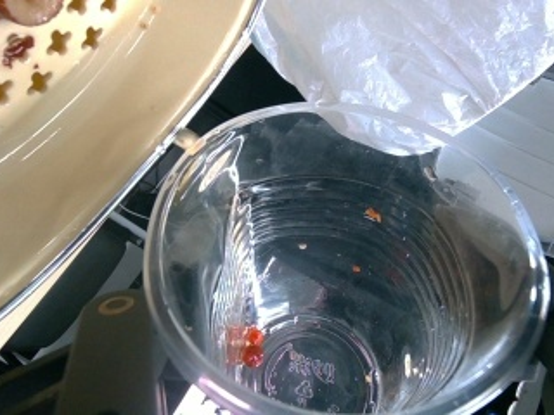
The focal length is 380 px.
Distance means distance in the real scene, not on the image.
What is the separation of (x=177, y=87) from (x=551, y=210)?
345 mm

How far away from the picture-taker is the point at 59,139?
117 millimetres

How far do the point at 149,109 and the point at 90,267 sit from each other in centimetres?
115.1

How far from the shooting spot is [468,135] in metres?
0.348

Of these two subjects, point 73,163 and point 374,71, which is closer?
point 73,163

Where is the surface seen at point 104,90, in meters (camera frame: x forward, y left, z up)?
(0.122, 0.054, 0.037)

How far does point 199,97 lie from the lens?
0.118 meters

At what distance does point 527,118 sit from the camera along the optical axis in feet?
1.144

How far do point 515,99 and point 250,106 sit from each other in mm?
1472

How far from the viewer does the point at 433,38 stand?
0.613 ft

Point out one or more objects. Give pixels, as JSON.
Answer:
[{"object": "strainer bowl", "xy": [47, 173]}, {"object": "clear cup", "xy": [341, 286]}]

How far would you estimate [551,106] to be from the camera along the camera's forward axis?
1.144 ft

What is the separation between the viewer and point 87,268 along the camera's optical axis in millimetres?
1132

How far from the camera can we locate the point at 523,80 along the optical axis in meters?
0.181

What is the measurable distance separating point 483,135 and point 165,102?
325 mm

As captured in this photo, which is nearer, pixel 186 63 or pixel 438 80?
pixel 186 63

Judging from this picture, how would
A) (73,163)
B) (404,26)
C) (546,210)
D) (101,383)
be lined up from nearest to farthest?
(101,383) < (73,163) < (404,26) < (546,210)

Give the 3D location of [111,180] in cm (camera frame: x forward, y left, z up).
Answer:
(12.0, 5.1, 0.8)
